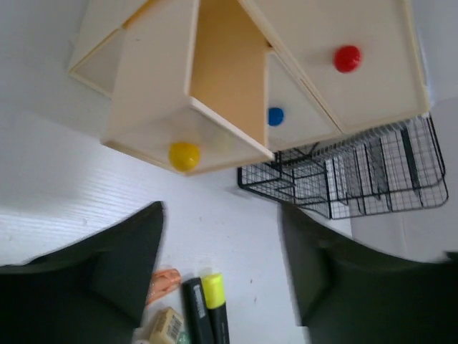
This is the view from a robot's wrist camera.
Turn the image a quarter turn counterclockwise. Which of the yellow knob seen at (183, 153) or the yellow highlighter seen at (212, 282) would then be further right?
the yellow highlighter
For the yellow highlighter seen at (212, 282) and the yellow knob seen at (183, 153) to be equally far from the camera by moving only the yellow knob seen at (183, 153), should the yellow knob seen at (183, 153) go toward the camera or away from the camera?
away from the camera
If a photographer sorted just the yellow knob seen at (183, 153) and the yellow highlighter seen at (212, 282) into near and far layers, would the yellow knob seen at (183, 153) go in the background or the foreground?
the foreground
